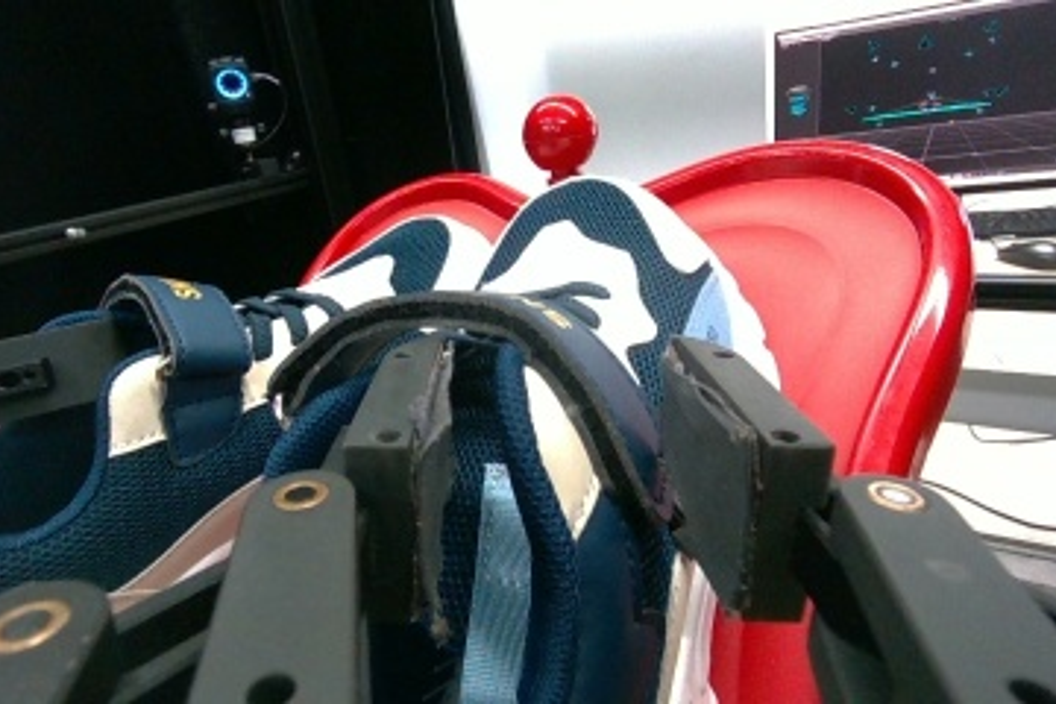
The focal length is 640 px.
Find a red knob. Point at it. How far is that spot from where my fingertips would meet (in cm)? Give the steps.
Where the fingertips would meet: pixel (553, 388), depth ~ 11.2 cm
Red knob: pixel (558, 133), depth ~ 25.9 cm
Ahead = object depth - fingertip depth = 25.9 - 11.2 = 14.7 cm
Right of the fingertips ~ 1.4 cm
Down from the fingertips ~ -9.5 cm
Distance = sqrt(ahead**2 + right**2 + down**2) = sqrt(14.7**2 + 1.4**2 + (-9.5)**2) = 17.6 cm
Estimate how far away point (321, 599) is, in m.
0.054
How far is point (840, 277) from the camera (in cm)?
20.1
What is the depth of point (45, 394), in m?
0.187
